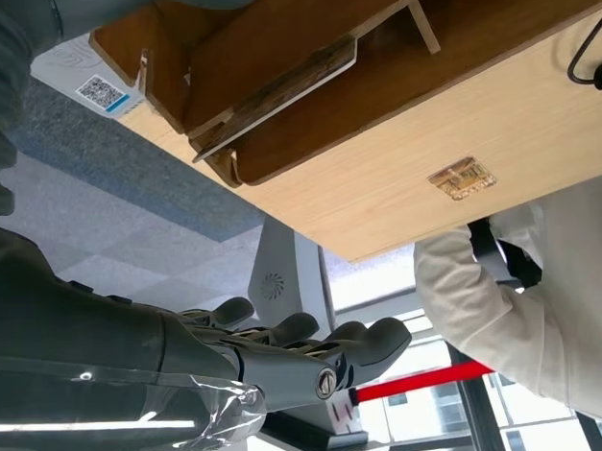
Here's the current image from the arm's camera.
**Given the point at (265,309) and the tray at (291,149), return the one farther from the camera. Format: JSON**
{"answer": "point at (265,309)"}

